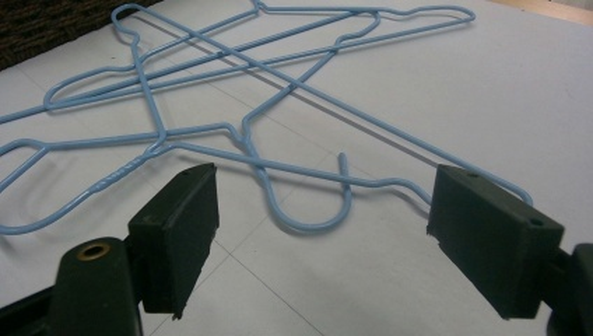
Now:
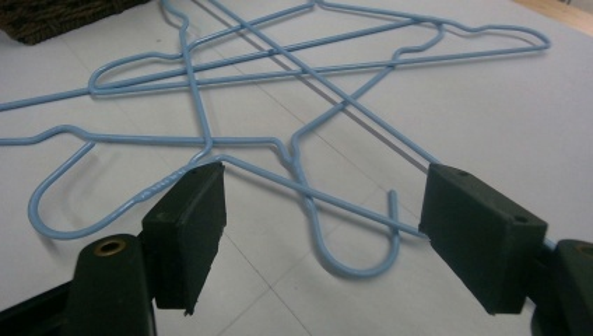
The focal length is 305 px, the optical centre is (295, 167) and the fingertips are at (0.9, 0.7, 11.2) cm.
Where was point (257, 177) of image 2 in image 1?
[210, 158]
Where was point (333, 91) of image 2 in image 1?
[281, 78]
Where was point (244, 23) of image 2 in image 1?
[192, 32]
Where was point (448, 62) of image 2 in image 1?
[386, 41]
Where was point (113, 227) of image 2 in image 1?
[69, 219]
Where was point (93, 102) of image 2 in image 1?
[49, 118]
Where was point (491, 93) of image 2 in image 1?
[427, 61]
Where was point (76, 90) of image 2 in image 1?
[32, 108]
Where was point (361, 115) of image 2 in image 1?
[309, 95]
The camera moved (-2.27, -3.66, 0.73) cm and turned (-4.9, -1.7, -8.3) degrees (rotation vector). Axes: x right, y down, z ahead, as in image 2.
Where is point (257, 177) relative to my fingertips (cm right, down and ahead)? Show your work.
Same point in image 1: (210, 158)
Lens distortion: small
Without the rotation = (210, 158) rotated by (4.9, 1.7, 8.3) degrees = (223, 120)
Disparity in y = 120 - 177 = -57 px
Pixels from centre = 120 - 167 = -47 px
Depth = (focal length * move down - pixels from centre * move ahead) / disparity = (305 * (-3.66) - (-47) * 0.73) / (-57) = (-1116.3 - (-34.31)) / (-57) = -1081.99 / (-57) = 19.0 cm
Right of the camera = (x - centre x) * depth / focal length = (257 - 295) * 19.0 / 305 = -2.4 cm
Down from the camera = (y - centre y) * depth / focal length = (177 - 167) * 19.0 / 305 = 0.6 cm
Offset = (right, down, depth) - fingertips = (-2.4, 0.6, 19.0) - (0.9, 0.7, 11.2) = (-3.3, -0.1, 7.8) cm
Is that point where the fingertips would close? no
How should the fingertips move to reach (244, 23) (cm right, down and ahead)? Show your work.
Same point in image 1: (192, 32)
Lens distortion: small
Without the rotation = (192, 32) rotated by (4.9, 1.7, 8.3) degrees = (221, -13)
Disparity in y = -13 - 23 = -36 px
Pixels from centre = -13 - 167 = -180 px
Depth = (focal length * move down - pixels from centre * move ahead) / disparity = (305 * (-3.66) - (-180) * 0.73) / (-36) = (-1116.3 - (-131.4)) / (-36) = -984.9 / (-36) = 27.4 cm
Right of the camera ≈ -4.7 cm
Down from the camera ≈ -13.1 cm
Offset = (right, down, depth) - fingertips = (-4.7, -13.1, 27.4) - (0.9, 0.7, 11.2) = (-5.6, -13.8, 16.2) cm
Is that point where the fingertips would close? no
